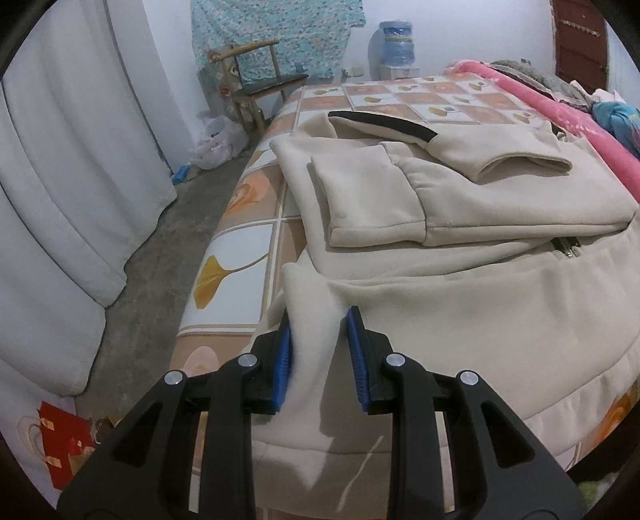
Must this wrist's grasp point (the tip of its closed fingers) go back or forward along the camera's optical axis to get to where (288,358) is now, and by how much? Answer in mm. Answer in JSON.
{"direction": "back", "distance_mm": 39}

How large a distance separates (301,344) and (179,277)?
0.935 metres

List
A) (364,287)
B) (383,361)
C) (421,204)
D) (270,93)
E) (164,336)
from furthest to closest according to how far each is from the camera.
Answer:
(270,93) > (164,336) > (421,204) > (364,287) > (383,361)

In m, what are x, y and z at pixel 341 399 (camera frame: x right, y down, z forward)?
(0.008, 0.064, 0.096)

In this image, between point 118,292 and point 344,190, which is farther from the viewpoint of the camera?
point 118,292

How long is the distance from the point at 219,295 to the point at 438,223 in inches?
6.09

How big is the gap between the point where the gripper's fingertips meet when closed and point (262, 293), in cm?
4.8

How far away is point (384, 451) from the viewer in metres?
0.081

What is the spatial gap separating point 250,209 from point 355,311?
151mm

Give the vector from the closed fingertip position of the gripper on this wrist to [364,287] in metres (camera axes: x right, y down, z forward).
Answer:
(0.022, -0.018, -0.004)

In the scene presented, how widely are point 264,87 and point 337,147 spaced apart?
1.288 meters

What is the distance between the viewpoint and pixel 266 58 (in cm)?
140.5

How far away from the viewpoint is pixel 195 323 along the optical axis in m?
0.152

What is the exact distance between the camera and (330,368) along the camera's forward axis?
10.3 cm

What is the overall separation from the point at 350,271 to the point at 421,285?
4.1 centimetres

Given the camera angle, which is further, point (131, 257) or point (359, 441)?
point (131, 257)

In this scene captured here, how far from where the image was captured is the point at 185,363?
134mm

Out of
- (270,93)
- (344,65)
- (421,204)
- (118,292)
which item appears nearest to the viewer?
(421,204)

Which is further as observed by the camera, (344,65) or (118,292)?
(344,65)

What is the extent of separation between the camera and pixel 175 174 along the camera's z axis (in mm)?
1495

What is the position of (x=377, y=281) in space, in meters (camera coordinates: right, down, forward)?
(0.030, 0.014, 0.132)

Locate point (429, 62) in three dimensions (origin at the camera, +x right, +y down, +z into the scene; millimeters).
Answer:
(853, -1535, 1365)

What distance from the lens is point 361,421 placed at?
0.090 metres

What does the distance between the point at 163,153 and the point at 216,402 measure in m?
1.904

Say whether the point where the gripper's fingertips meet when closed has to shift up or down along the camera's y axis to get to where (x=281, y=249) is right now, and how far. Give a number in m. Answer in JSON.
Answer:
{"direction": "up", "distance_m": 0.039}

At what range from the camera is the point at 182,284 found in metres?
0.827

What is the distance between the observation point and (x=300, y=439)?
8.4 cm
